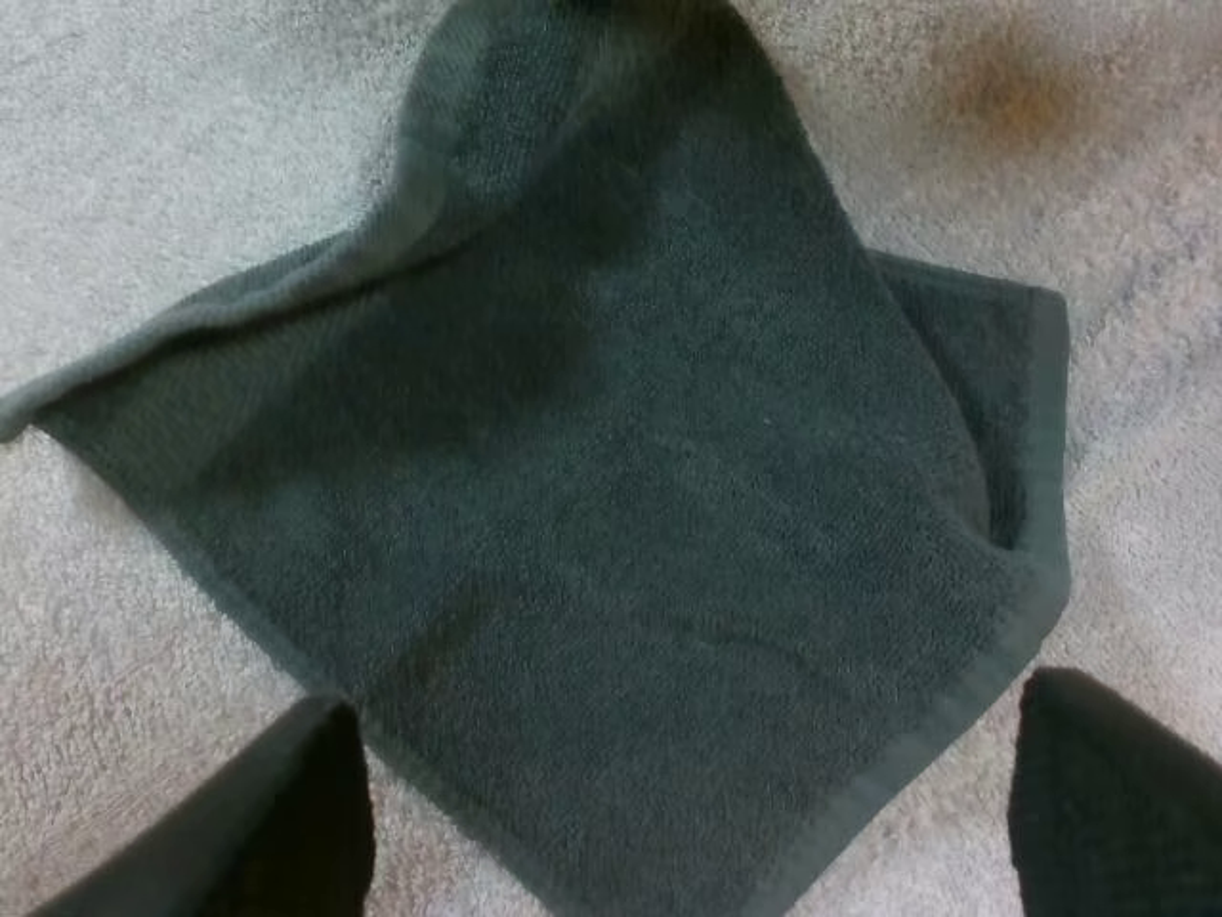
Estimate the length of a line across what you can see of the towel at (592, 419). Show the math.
True size ≈ 23.7 cm
Endpoints: (365, 220), (954, 737)
Apparent size = √((954 - 365)² + (737 - 220)²) = 784 px
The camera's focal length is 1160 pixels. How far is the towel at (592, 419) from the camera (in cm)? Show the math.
Distance = focal length × true size / apparent size = 1160 × 23.7 / 784 = 35.1 cm
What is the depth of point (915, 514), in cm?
36.0
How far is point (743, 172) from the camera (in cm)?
37.8
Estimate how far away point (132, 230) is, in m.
0.350
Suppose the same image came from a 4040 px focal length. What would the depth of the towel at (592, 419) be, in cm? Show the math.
Distance = focal length × true size / apparent size = 4040 × 23.7 / 784 = 122.1 cm
